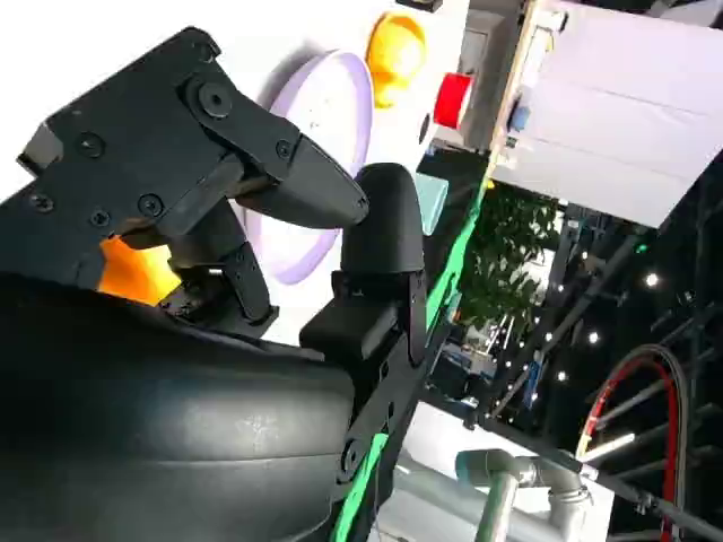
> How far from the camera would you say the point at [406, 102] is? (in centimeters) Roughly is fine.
63 centimeters
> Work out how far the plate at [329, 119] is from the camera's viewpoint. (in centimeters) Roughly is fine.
40 centimeters
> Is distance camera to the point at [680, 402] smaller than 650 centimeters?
yes
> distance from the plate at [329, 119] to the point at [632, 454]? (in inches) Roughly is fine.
209 inches
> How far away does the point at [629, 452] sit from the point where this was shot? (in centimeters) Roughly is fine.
445 centimeters
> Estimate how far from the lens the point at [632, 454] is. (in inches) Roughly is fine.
176 inches
